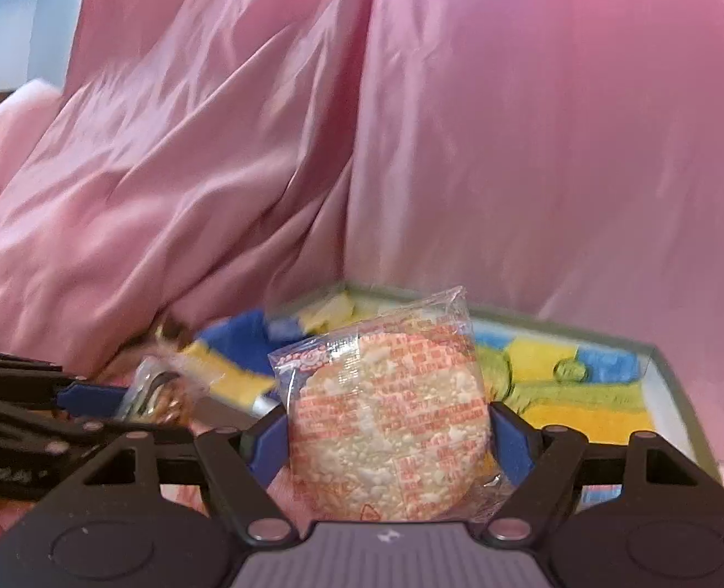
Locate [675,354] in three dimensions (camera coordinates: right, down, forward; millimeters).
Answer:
(323, 60, 329)

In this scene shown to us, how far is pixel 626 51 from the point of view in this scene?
290mm

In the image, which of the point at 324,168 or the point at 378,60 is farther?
the point at 324,168

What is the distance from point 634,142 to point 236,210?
0.40 m

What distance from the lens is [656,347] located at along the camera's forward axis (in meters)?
0.31

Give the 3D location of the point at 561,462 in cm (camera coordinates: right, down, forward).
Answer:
(4.1, 3.5, 7.2)

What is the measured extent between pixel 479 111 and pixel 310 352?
301 mm

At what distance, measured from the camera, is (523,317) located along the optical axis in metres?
0.38

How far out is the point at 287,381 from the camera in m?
0.13

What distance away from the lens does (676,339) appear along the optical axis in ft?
1.08

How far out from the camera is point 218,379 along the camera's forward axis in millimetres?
268

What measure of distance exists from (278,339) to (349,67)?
10.98 inches

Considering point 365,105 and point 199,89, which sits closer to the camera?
point 365,105

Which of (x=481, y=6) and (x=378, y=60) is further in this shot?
(x=378, y=60)

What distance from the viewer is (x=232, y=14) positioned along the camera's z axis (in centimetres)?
41.8

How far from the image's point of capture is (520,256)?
0.38m

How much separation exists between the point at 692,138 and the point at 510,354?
30.2cm

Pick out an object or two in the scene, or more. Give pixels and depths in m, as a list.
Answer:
- grey snack tray (658, 365): 0.296 m
